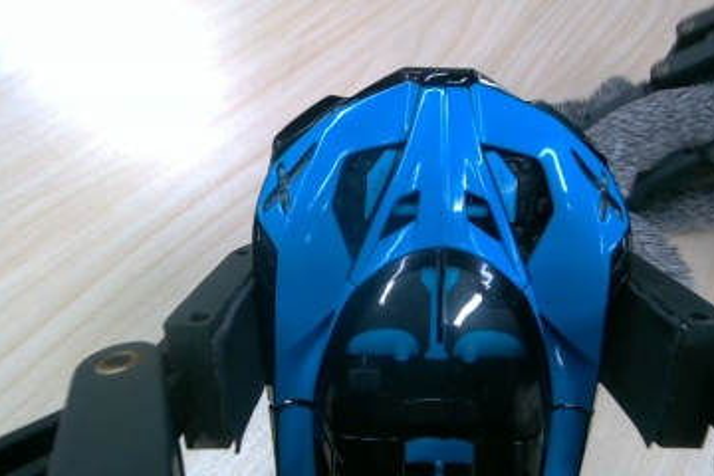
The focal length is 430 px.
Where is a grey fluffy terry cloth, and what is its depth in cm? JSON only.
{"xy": [681, 118], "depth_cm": 18.2}
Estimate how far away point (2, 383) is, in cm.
15.3
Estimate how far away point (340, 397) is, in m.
0.071
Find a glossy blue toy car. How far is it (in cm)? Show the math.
Position in the image: (441, 231)
Endpoints: (256, 272), (623, 272)
Span in pixels = 623 - 256 = 367 px
True span: about 6.1 cm
Distance = focal length * true span / span in pixels = 430 * 6.1 / 367 = 7.1 cm
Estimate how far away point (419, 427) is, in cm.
7.0
